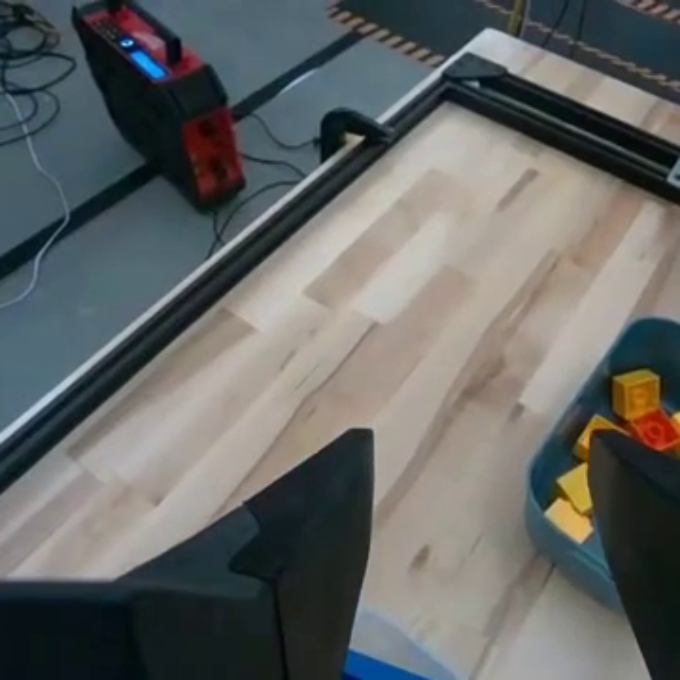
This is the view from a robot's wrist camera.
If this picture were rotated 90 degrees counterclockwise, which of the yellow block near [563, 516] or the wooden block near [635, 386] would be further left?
the wooden block

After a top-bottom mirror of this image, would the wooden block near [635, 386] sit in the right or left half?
right

